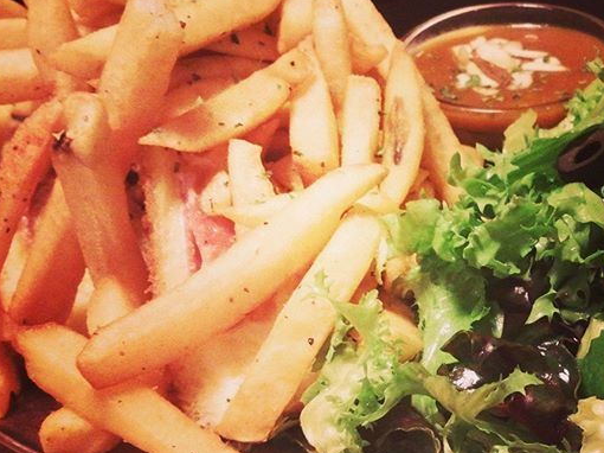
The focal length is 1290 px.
Looking at this picture, how long is the single french fry at (226, 284) (meters)? No need to be exact. Digits only. 0.08
How far does the dipping sauce at (511, 63) sit from the single french fry at (226, 284) (meters)? No need to be exact. Digits only. 0.17
